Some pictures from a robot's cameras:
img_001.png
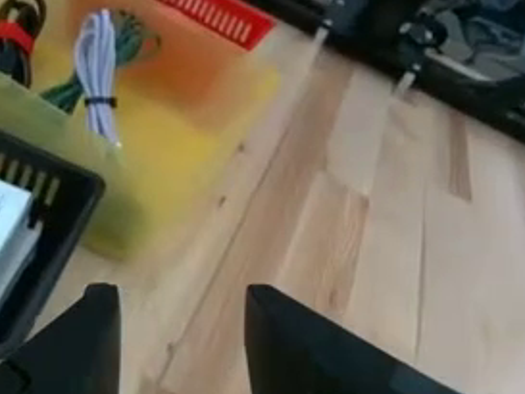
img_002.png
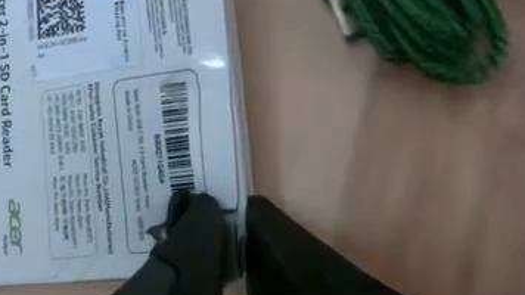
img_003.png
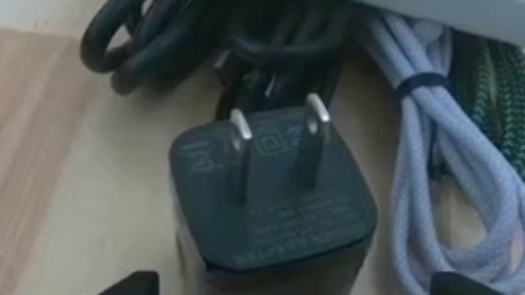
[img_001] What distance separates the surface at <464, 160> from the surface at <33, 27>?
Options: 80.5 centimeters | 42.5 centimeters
42.5 centimeters
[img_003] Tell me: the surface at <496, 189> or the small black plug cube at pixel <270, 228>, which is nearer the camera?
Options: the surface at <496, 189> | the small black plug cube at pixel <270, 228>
the small black plug cube at pixel <270, 228>
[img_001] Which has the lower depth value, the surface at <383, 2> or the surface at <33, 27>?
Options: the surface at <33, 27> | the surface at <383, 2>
the surface at <33, 27>
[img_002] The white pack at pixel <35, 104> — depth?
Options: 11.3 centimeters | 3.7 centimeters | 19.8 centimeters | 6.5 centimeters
11.3 centimeters
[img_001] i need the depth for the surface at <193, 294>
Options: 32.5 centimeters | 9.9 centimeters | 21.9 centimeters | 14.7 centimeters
32.5 centimeters
